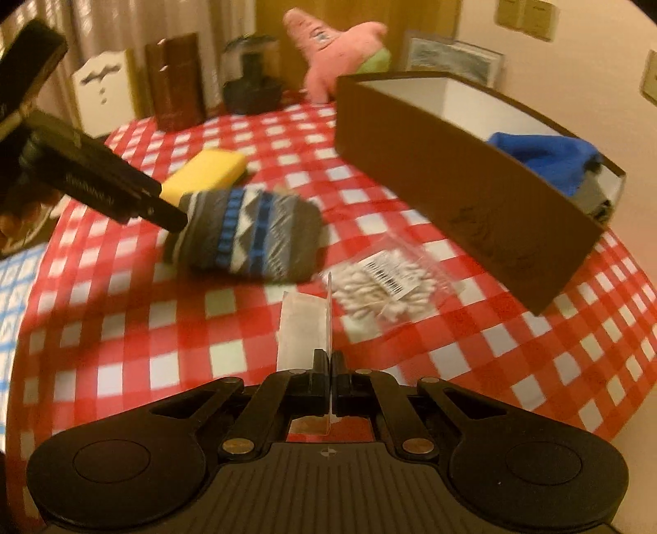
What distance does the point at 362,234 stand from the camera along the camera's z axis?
0.998ft

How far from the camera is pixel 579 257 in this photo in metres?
0.18

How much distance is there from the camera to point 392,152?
0.31 m

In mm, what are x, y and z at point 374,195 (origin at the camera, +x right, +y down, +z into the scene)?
(55, -105, 348)

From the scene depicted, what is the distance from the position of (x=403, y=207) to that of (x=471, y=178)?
0.334ft

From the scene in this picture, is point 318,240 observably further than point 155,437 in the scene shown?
Yes

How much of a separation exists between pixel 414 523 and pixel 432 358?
7.85 inches

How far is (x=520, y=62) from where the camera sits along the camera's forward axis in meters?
0.41

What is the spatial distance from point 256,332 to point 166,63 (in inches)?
19.69

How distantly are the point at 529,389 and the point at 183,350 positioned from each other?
0.28 meters

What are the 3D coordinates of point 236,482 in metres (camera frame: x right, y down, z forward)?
(-0.016, 0.035, 0.045)

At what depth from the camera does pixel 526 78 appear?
16.49 inches

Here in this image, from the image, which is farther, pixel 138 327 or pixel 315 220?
pixel 315 220

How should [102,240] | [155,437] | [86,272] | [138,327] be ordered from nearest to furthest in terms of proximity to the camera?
[155,437] < [138,327] < [86,272] < [102,240]

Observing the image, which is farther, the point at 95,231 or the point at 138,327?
the point at 95,231

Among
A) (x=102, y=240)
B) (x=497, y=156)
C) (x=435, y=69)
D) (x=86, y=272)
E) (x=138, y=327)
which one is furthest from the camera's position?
(x=435, y=69)

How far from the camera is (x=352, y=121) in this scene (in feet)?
1.11

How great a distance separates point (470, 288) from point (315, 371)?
0.21m

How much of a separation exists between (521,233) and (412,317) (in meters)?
0.12

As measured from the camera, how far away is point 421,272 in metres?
0.25

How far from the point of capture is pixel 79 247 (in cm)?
28.7

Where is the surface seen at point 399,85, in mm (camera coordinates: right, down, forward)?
(106, -295, 376)

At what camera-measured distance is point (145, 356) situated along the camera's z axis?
0.699 feet
